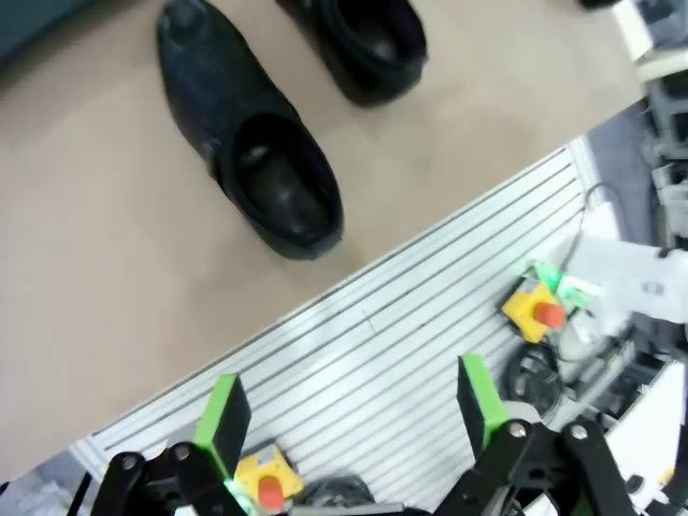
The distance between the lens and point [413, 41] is 11.5 in.
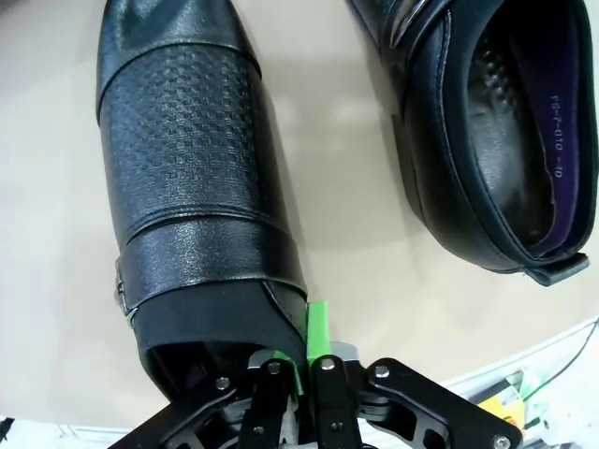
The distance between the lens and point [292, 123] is 6.9 in.
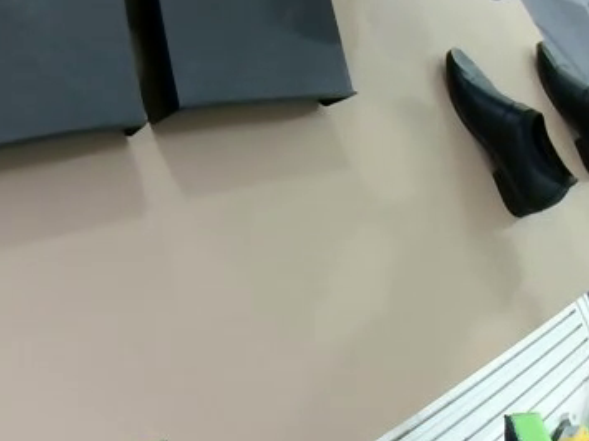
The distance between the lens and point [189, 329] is 20.5 in.
